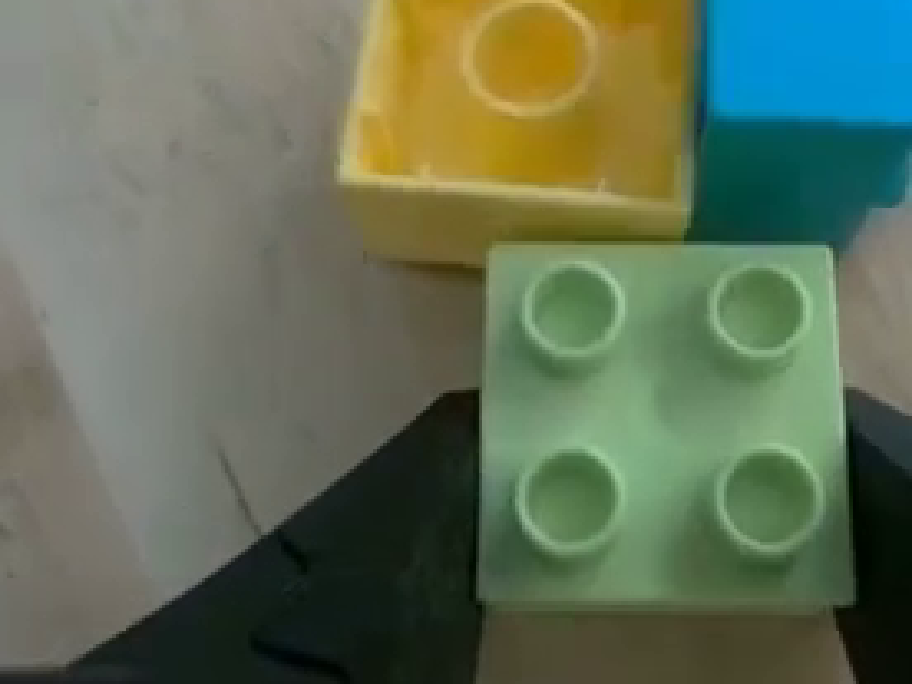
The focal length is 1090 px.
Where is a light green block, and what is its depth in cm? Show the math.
Pixel: (659, 391)
Edge pixels: (664, 246), (664, 609)
Apparent span = 609 - 246 = 363 px
True span ~ 3.1 cm
Depth = focal length * true span / apparent span = 1090 * 3.1 / 363 = 9.3 cm
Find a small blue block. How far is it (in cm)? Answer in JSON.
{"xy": [834, 87], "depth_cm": 9.1}
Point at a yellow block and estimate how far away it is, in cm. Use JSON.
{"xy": [520, 107], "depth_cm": 10.0}
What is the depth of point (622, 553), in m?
0.090
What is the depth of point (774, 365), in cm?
9.4
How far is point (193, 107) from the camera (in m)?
0.125
